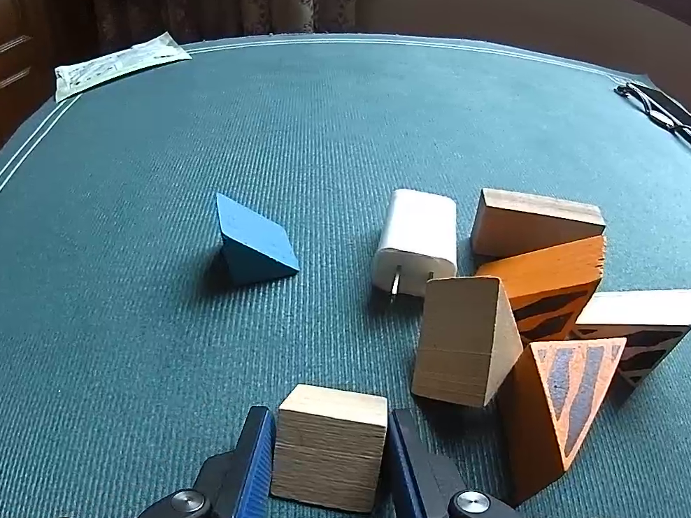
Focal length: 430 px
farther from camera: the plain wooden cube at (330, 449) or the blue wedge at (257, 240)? The blue wedge
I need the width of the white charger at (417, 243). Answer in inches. About 1.1 in
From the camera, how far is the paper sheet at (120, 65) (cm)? About 36.0 cm
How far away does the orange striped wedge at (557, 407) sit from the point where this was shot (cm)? About 10.1 cm
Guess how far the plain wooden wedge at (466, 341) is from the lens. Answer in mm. About 124 mm
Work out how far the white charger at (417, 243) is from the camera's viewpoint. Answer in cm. About 15.3 cm
